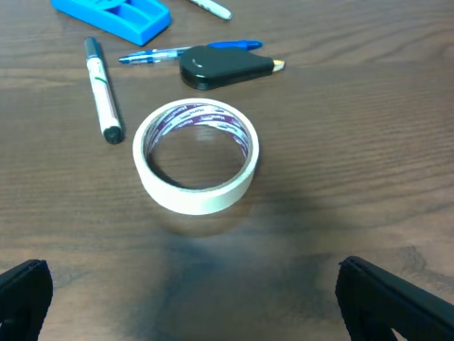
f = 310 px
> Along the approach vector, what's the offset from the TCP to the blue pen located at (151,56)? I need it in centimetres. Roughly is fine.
Something like 25 cm.
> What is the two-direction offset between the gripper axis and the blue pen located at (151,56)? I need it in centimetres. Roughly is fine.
Needs 4 cm left and 5 cm up to point at the blue pen located at (151,56).
